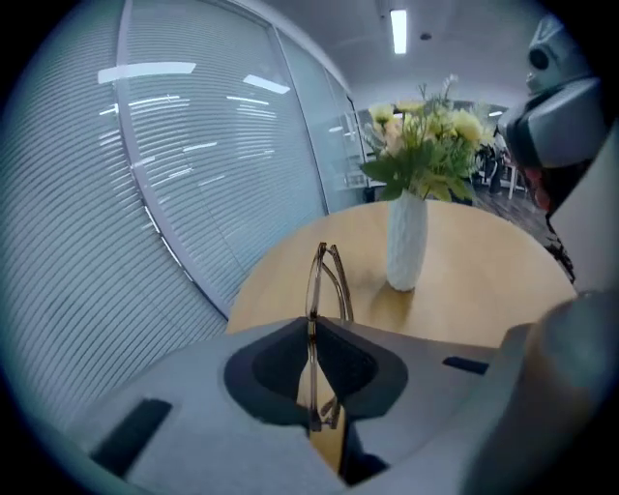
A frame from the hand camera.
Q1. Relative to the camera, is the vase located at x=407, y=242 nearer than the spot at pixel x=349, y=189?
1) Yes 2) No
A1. 1

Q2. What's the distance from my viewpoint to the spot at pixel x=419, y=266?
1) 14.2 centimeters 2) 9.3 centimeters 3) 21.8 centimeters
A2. 3

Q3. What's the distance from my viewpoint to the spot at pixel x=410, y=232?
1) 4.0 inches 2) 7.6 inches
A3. 2

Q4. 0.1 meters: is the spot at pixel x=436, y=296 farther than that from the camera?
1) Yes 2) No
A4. 1

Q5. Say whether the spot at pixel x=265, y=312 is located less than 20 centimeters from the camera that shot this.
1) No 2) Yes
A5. 1

